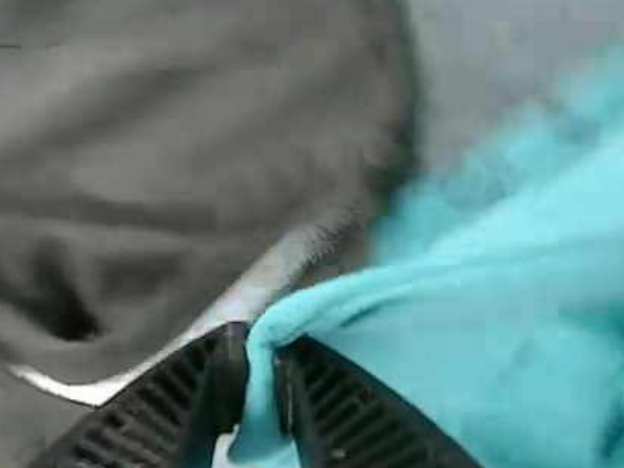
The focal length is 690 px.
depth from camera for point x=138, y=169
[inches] 8.5in.
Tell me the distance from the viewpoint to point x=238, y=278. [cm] 21.1cm.
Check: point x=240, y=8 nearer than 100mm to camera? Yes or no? No.
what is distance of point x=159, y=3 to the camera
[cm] 20.5cm.
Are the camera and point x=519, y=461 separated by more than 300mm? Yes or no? No.
